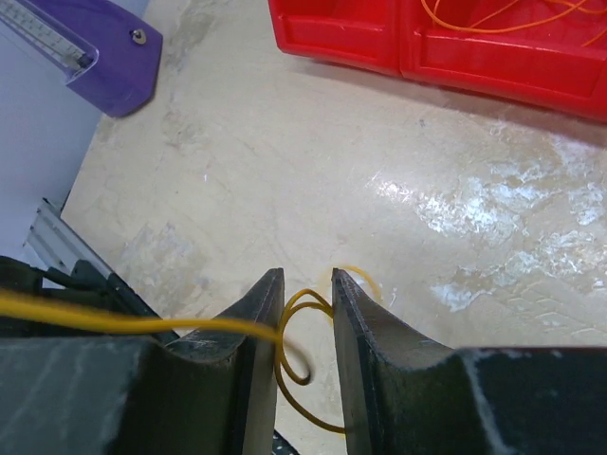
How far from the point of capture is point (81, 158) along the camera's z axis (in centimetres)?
59.1

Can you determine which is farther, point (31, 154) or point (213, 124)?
point (31, 154)

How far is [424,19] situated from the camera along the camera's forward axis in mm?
202

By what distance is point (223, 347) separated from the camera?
0.07m

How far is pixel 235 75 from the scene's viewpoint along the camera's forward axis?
1.244 ft

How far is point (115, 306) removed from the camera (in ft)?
1.28

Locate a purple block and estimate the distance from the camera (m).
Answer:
(104, 57), 0.418 m

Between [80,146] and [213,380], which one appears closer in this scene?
[213,380]

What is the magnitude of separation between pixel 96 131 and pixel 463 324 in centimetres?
55.4

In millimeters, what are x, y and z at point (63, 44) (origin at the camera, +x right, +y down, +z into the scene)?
(-274, -209, 408)

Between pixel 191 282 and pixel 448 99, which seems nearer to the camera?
pixel 448 99

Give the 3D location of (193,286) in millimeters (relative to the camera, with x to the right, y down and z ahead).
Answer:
(-109, 50, 346)

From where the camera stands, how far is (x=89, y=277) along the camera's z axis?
43.6 centimetres

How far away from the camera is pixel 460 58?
0.20 meters

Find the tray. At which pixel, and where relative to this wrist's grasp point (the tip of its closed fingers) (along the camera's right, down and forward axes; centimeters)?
[428,51], offset (6.8, -12.2, 6.2)

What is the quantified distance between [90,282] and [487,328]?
412 millimetres

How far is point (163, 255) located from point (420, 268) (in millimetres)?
267

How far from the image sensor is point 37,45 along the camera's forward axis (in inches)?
16.28

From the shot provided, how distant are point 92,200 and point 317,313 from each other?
15.43 inches
